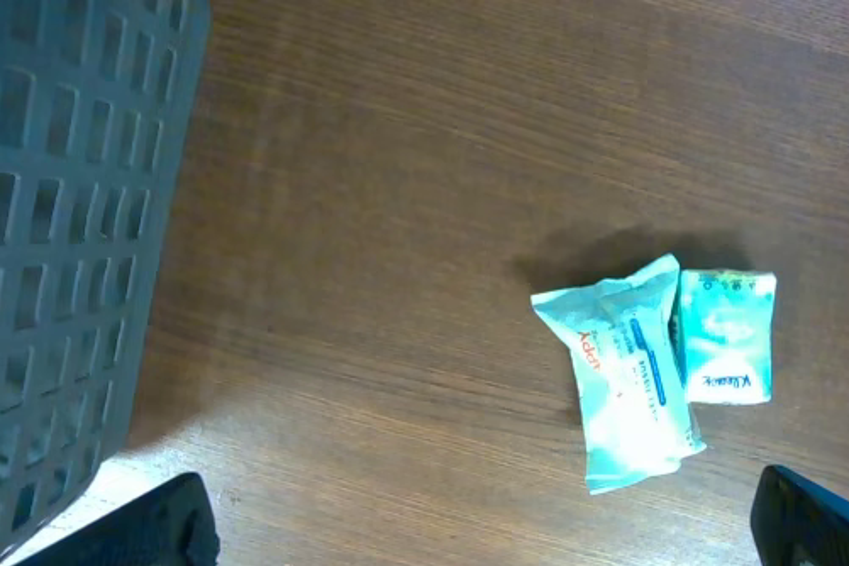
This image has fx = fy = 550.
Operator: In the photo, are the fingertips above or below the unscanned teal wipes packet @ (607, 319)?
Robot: below
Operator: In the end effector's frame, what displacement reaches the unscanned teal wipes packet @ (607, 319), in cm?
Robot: right: 6.7 centimetres; down: 7.0 centimetres; forward: 20.4 centimetres
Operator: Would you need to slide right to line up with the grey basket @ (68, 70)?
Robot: nope
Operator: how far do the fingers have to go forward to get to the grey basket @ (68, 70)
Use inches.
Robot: approx. 6.6 inches
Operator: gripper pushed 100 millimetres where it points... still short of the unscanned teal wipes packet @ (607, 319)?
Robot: yep
